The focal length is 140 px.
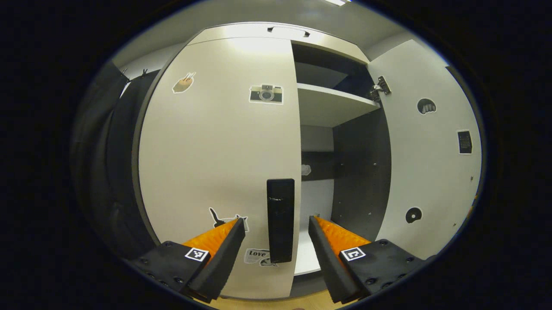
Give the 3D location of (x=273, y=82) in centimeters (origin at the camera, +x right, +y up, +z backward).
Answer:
(-0.3, 12.5, -17.8)

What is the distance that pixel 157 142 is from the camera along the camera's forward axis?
0.146 metres

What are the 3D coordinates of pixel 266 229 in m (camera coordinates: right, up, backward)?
(-0.013, -0.115, -0.166)

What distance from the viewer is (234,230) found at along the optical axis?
0.368 ft

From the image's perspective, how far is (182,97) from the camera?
15.6 cm

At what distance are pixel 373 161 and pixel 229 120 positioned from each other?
0.359 metres

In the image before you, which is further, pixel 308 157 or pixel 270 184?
pixel 308 157

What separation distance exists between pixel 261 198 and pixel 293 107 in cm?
14.4

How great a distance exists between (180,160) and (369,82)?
468 millimetres

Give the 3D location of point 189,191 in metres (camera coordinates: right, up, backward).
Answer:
(-0.114, -0.053, -0.153)

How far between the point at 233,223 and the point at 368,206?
1.216ft

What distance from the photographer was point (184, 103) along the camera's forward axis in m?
0.156

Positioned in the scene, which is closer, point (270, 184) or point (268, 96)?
point (270, 184)

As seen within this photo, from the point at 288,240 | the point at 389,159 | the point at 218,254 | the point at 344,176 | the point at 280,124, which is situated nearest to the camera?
the point at 218,254

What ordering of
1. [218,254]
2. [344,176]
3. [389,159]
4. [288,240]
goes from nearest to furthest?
[218,254] → [288,240] → [389,159] → [344,176]

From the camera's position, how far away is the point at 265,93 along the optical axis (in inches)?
6.88

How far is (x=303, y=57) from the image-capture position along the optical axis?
27.8cm

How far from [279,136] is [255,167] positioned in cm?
5.3

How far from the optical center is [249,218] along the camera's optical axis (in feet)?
0.538

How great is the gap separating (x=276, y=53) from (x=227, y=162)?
0.773 ft

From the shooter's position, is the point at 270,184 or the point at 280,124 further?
the point at 280,124

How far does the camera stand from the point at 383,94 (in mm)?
224

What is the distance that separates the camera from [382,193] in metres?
0.257
